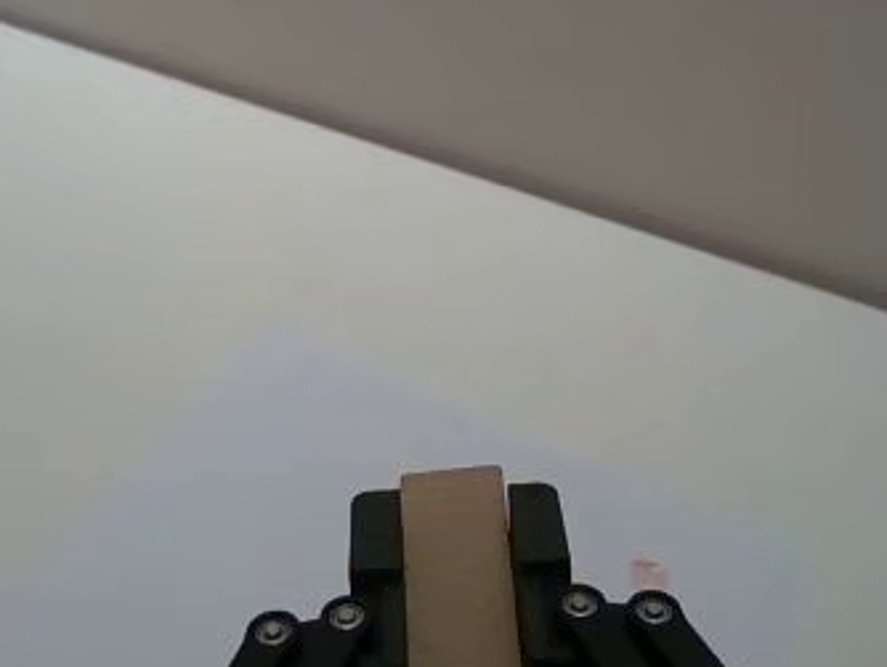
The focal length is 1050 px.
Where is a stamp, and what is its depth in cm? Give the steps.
Position in the image: (458, 604)
Opposite edges: (406, 604), (512, 599)
Size in pixels = √((512 - 406)² + (604 - 599)²) = 106 px
Physical size ≈ 1.5 cm
Depth = focal length · physical size / size in pixels = 1050 · 1.5 / 106 = 14.9 cm
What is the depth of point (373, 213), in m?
0.44
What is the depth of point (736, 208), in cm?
42.6
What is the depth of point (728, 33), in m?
0.39
